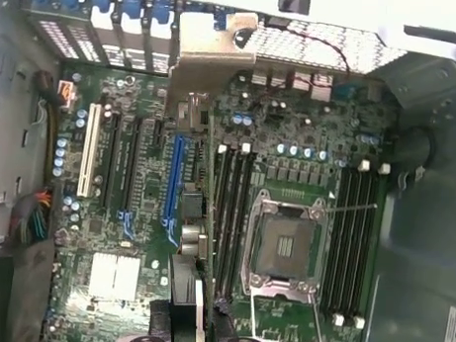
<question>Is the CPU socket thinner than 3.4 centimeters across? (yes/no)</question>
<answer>no</answer>
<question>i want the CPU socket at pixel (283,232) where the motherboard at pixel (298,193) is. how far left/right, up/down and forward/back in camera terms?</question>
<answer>right: 1.5 centimeters, up: 3.8 centimeters and forward: 0.1 centimeters</answer>
